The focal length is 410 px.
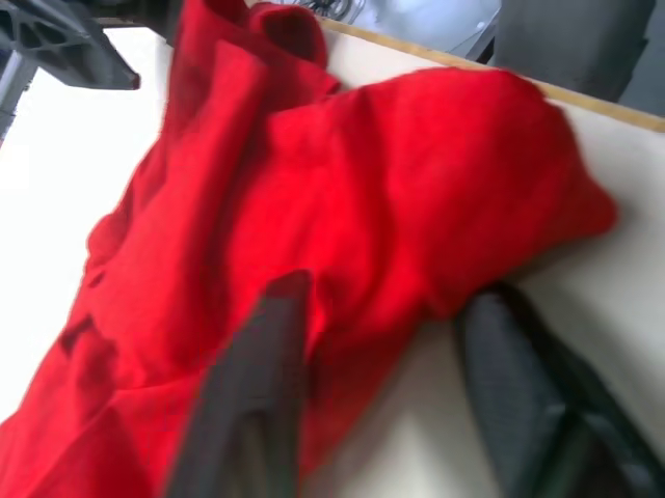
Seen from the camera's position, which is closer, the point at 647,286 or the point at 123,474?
the point at 647,286

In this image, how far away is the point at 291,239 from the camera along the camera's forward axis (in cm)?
11.5

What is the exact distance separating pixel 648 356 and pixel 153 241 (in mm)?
130

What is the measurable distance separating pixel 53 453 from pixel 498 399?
17.0 cm

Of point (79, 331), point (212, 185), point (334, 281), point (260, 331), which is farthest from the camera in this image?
point (79, 331)

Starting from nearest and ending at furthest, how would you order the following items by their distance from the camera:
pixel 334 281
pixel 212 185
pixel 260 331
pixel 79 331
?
pixel 260 331, pixel 334 281, pixel 212 185, pixel 79 331

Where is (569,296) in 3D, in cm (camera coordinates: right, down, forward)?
(4.9, 1.0, 8.4)

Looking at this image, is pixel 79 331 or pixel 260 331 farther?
pixel 79 331

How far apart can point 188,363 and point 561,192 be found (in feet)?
0.340

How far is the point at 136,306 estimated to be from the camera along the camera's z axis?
0.411ft

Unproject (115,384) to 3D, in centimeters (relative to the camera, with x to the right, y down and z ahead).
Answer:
(-7.4, 4.6, 13.8)

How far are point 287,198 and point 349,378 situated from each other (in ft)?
0.180

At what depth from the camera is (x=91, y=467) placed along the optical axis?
11.8 cm

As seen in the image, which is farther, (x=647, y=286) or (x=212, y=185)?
(x=212, y=185)

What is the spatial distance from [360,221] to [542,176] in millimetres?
37

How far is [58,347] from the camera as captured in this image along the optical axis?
18.5 centimetres

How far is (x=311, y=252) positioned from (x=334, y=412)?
39mm

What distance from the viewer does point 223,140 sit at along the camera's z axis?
0.124m

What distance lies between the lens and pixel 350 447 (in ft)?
0.321

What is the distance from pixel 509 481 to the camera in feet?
0.216

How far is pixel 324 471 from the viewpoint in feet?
0.329

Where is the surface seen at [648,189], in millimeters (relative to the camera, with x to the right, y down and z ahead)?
(64, -12, 82)

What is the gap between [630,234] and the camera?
0.268 ft
